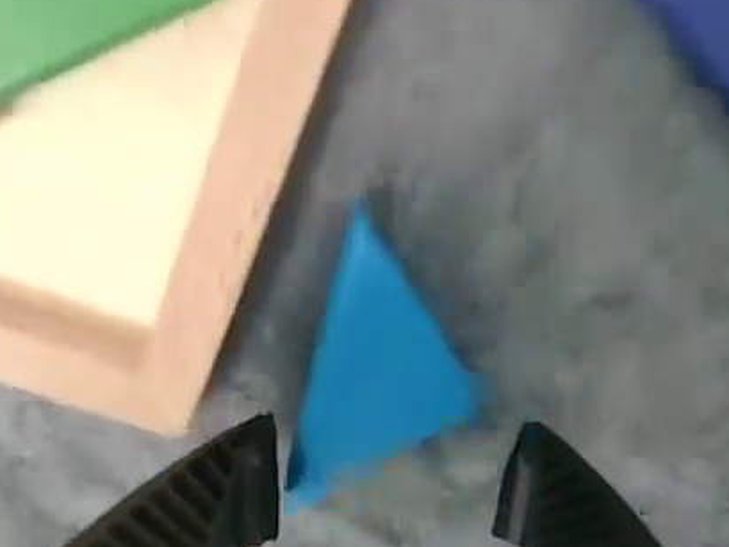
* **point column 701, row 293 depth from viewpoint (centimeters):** 11.8
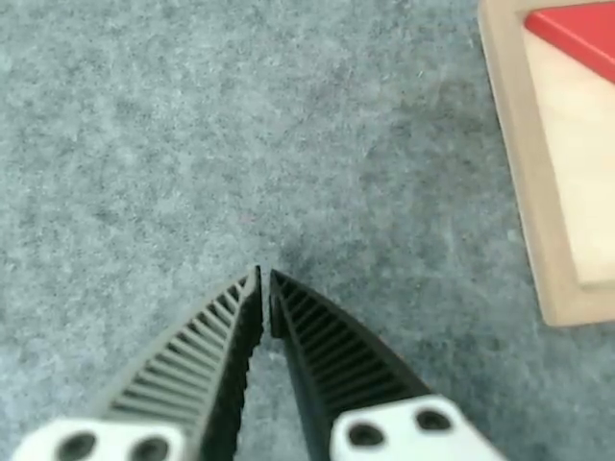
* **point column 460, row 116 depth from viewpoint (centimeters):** 16.2
